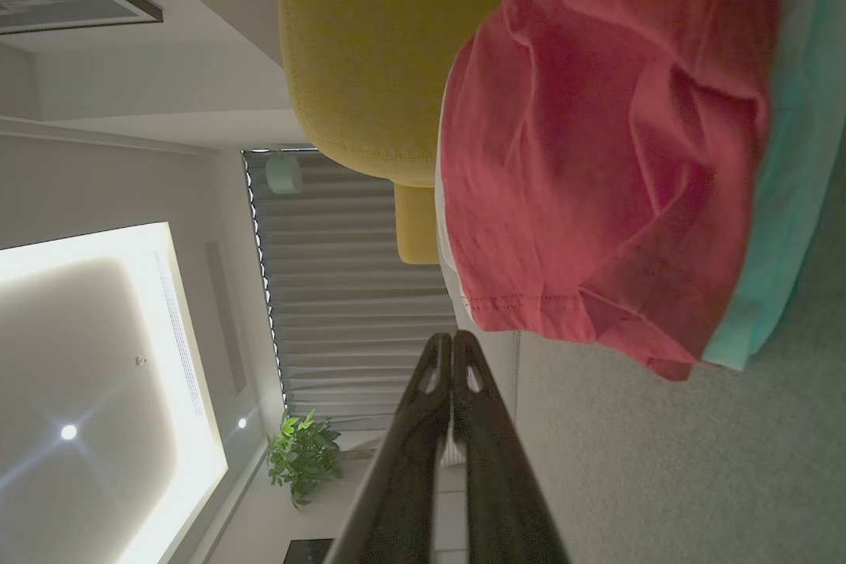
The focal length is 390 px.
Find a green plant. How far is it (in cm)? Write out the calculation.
Pixel: (303, 459)
Edge pixels: (271, 481), (331, 427)
Span in pixels = sqrt((331 - 271)^2 + (481 - 427)^2) = 81 px
Physical span: about 70.1 cm
Distance = focal length * physical span / span in pixels = 390 * 70.1 / 81 = 337.5 cm
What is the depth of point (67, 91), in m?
1.57
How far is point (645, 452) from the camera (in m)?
0.19
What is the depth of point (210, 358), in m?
3.30
